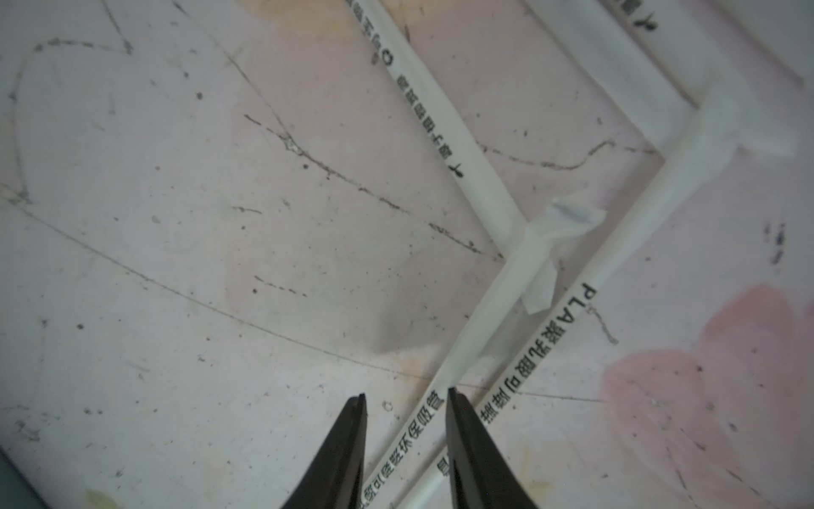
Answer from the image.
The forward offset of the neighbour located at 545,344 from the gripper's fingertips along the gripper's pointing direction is 0.020 metres.
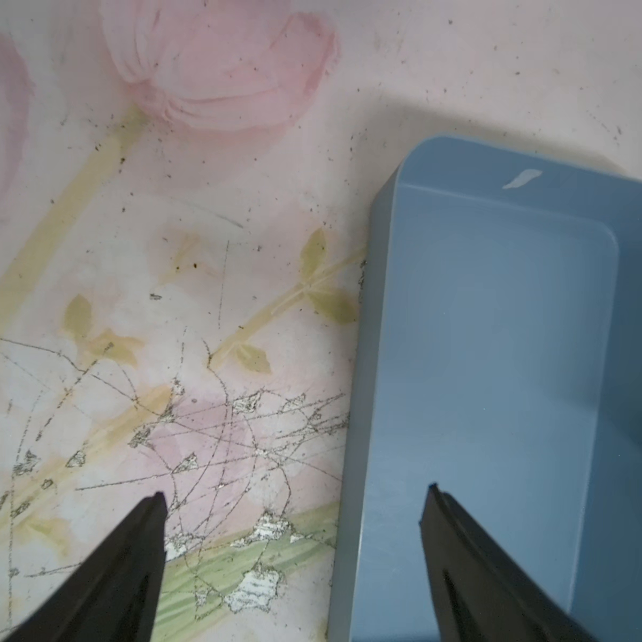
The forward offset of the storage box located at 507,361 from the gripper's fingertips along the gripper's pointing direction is 0.115 metres.
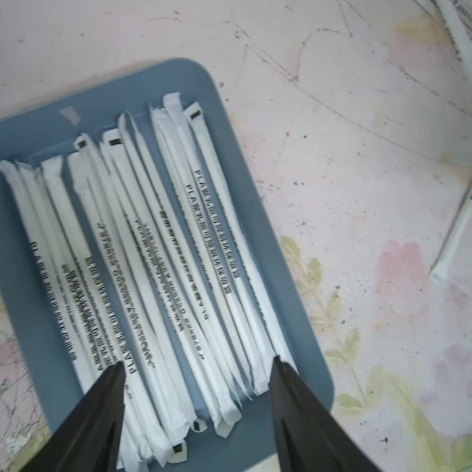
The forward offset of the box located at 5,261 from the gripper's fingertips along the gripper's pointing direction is 0.083 metres.
